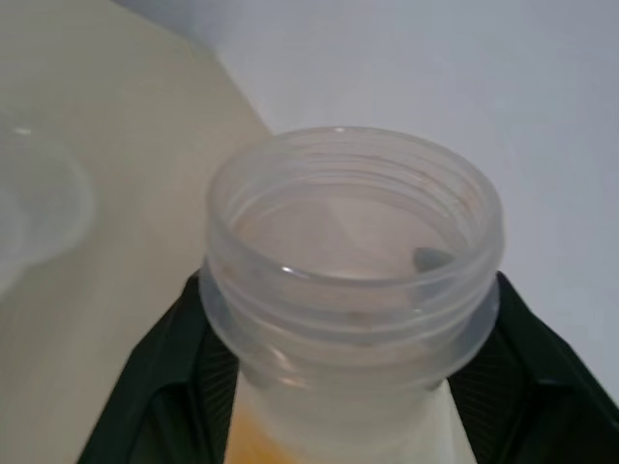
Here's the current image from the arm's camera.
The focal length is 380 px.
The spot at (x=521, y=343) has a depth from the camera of six centimetres.
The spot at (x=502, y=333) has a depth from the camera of seven centimetres.
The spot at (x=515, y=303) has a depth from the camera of seven centimetres.
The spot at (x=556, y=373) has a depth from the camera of six centimetres.
